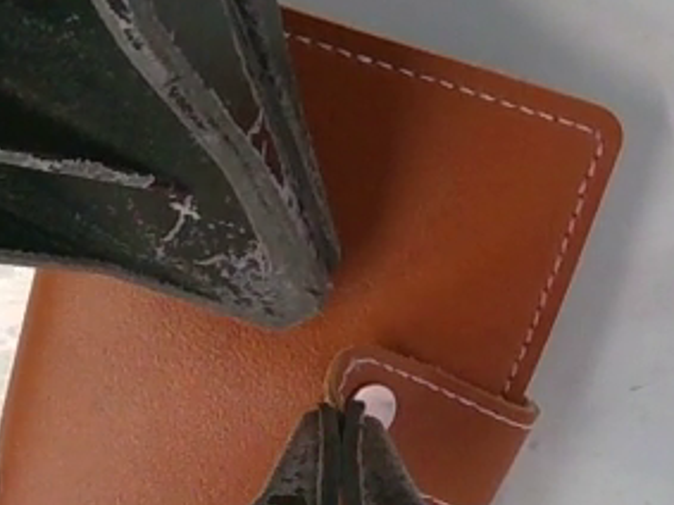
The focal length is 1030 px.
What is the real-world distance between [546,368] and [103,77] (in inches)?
3.89

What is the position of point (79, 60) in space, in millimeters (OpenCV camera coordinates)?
(-25, -18, 101)

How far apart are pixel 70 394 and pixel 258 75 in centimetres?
7.6

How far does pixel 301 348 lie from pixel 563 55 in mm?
61

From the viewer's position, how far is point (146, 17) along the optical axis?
8.1cm

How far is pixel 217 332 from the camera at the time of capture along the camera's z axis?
0.16 meters

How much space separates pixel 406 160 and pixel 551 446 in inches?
2.44

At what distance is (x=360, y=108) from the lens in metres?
0.15

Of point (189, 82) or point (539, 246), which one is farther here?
point (539, 246)

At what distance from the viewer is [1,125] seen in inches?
4.19

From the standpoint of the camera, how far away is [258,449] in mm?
158

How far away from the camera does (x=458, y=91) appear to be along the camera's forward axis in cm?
14.4

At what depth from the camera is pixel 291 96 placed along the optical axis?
0.12 m

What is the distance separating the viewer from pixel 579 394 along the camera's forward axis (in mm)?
174

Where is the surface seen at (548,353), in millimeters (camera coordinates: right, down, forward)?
(36, 17, 173)

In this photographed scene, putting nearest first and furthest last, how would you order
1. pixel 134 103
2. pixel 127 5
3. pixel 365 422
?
pixel 127 5
pixel 134 103
pixel 365 422

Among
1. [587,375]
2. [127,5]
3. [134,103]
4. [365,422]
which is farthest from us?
[587,375]

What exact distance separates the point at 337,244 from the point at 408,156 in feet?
0.06

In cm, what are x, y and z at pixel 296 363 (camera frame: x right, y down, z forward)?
(-0.6, 1.7, 15.5)

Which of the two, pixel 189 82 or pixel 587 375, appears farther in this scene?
pixel 587 375

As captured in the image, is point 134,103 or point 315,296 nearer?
point 134,103

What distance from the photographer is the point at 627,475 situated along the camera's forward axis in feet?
0.58
